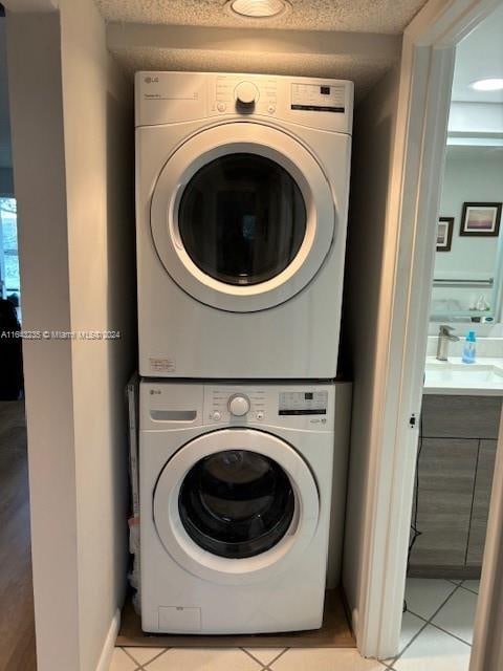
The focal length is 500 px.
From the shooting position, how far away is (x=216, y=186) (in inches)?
61.2

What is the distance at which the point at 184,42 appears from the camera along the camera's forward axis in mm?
1475

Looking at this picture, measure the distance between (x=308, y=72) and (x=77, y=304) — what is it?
108 cm

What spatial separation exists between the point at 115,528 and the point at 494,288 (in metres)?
1.96

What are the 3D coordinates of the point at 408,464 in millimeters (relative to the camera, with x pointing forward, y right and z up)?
(1603, 501, -414)

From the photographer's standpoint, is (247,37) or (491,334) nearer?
(247,37)

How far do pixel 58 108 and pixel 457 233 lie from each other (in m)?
1.85

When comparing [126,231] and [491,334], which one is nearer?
[126,231]

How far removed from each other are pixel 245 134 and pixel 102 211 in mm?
479

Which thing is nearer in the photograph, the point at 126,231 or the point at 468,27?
the point at 468,27

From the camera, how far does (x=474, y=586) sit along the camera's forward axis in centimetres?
211

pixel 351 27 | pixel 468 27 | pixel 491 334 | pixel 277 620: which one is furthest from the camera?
pixel 491 334

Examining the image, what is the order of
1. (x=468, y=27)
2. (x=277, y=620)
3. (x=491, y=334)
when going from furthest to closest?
(x=491, y=334) > (x=277, y=620) > (x=468, y=27)

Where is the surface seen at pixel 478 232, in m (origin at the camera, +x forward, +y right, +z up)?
(2.34, 1.06, 0.48)

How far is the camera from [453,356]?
2389 millimetres

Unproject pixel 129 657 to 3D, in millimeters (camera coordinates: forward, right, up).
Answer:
(1713, -417, -1101)

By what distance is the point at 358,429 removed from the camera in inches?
72.8

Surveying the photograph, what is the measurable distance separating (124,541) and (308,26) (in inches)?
73.0

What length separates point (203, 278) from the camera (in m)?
1.55

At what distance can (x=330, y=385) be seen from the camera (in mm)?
1654

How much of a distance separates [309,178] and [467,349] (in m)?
1.28

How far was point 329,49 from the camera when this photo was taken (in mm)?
1493

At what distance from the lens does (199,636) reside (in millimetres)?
1816
